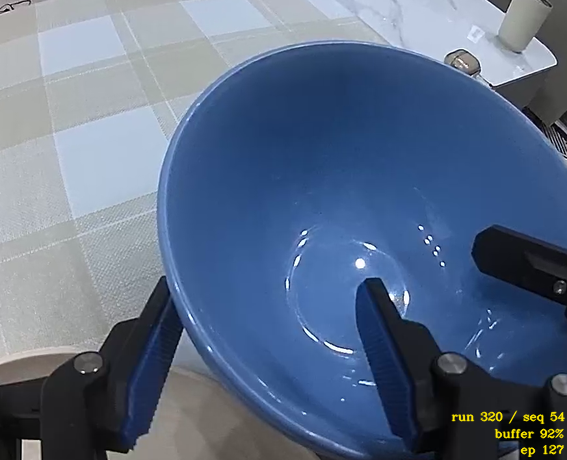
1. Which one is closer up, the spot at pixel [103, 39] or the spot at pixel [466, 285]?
the spot at pixel [466, 285]
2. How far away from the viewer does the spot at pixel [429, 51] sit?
29.9 inches
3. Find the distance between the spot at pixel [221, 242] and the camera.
5.7 inches
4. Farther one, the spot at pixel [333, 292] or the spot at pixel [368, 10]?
the spot at pixel [368, 10]
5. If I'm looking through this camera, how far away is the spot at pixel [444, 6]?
38.8 inches
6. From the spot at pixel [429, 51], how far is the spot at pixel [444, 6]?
15.7 inches
